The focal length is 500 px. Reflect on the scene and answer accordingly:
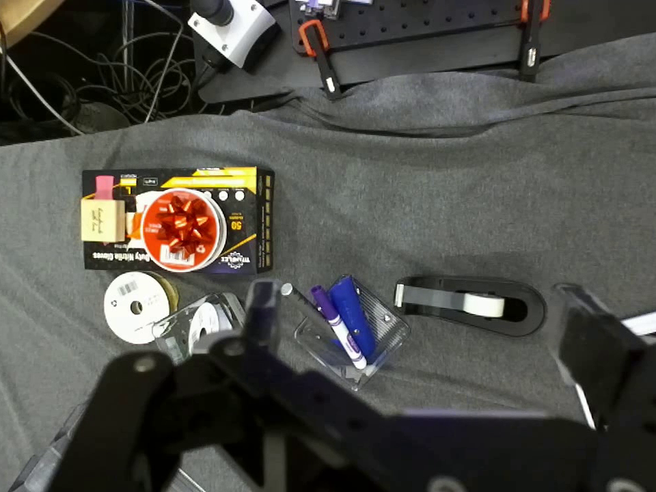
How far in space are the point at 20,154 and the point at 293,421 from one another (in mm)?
800

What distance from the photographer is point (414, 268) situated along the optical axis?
2.065 feet

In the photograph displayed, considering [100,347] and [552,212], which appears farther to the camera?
[100,347]

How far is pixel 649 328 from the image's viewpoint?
1.894 feet

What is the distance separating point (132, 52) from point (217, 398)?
5.030 feet

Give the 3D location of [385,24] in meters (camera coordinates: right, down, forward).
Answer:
(0.068, -0.265, 0.602)

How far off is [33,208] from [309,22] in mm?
476

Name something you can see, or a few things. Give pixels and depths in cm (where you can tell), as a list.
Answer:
- clear container [391,326]
- marker [340,331]: 58.5 cm
- dark pen [304,305]: 54.2 cm

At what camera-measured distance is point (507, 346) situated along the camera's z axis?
611 mm

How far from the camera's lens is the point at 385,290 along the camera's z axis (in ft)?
2.092

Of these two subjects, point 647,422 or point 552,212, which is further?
point 552,212

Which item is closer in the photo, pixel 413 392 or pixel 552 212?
pixel 552 212

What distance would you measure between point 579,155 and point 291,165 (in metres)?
0.346

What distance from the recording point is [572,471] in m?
0.083

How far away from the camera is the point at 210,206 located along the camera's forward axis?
1.921 ft

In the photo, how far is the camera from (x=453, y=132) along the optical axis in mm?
603

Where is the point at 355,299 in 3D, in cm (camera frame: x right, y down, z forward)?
(3.2, 6.2, 57.6)

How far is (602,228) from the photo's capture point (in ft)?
1.920
